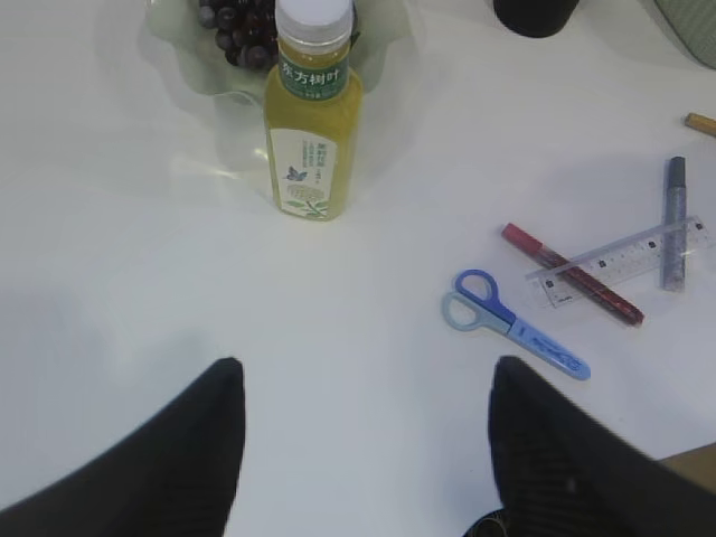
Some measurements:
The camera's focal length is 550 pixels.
| tool tip to the ruler along axis (cm) | 32.9 |
| fingertip proximity the bottle at pixel (314, 92) or the silver glitter glue pen | bottle |
| lateral gap to the ruler (cm; positive means right) | +22.3 |
